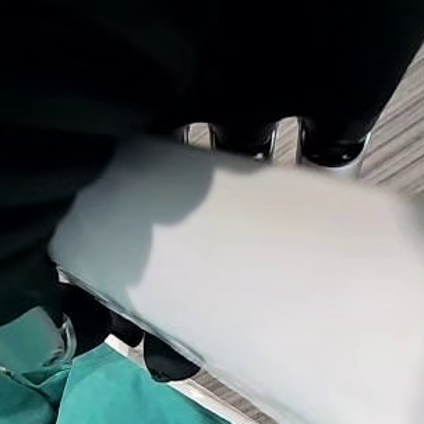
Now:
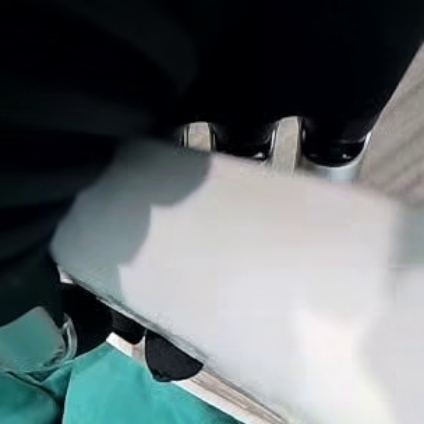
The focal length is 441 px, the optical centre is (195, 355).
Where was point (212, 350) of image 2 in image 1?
moved
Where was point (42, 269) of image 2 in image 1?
on the gripper
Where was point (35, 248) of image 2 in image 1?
on the gripper
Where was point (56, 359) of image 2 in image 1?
on the gripper
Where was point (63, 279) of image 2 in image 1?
on the gripper
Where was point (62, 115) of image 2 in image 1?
on the gripper
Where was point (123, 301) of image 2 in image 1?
on the gripper
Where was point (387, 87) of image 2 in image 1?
on the gripper
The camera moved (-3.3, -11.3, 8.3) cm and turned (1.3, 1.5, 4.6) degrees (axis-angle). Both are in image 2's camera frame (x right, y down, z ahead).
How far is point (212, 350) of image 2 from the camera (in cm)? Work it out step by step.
Same point in image 1: it moved, so can't triangulate
Depth ≈ 6.9 cm
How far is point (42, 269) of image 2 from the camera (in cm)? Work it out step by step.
Same point in image 1: it moves with the camera, so can't triangulate
Depth ≈ 7.5 cm
